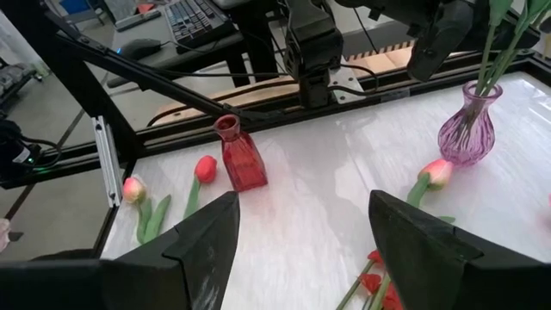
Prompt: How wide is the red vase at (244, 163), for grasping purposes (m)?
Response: 0.05 meters

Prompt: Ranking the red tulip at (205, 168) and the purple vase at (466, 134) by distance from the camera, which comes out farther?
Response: the red tulip

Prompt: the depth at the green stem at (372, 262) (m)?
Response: 0.31 meters

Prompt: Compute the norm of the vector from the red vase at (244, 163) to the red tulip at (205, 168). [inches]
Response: 3 inches

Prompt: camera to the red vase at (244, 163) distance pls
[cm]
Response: 39 centimeters

